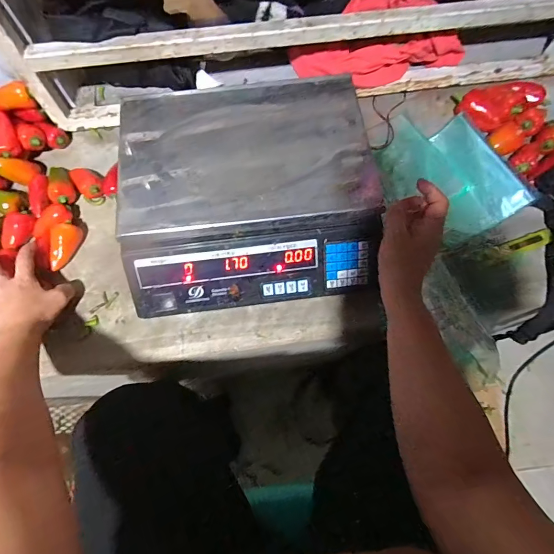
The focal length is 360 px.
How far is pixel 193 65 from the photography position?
1.908 feet

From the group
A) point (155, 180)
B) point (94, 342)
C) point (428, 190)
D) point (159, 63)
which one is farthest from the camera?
point (159, 63)

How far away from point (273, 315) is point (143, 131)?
307 millimetres

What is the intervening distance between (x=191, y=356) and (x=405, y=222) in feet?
1.056

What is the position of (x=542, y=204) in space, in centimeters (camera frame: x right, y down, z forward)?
(40.4, -11.2, 54.8)

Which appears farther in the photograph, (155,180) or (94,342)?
(94,342)

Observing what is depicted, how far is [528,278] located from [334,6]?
0.509m

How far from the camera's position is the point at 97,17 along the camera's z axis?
0.477m

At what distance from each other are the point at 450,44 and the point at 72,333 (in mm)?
732

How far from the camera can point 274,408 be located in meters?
0.852

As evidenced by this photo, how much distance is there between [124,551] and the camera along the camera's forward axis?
43.8 cm

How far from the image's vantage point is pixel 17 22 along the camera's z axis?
0.459 meters

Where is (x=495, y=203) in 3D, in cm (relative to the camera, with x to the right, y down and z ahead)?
(32.9, -11.1, 53.9)

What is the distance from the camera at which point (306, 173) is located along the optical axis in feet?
1.484

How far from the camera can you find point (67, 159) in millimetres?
592

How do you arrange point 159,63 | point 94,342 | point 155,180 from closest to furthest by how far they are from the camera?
point 155,180
point 94,342
point 159,63

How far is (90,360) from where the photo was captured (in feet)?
1.593

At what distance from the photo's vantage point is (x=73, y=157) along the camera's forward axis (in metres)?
0.592

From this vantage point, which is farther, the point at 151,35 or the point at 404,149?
the point at 404,149

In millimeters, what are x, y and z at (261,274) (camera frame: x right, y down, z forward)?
(-21, -4, 472)

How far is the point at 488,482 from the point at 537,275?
0.334 meters

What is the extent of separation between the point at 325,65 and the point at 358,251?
0.323 metres

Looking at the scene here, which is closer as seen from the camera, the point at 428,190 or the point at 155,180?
the point at 428,190
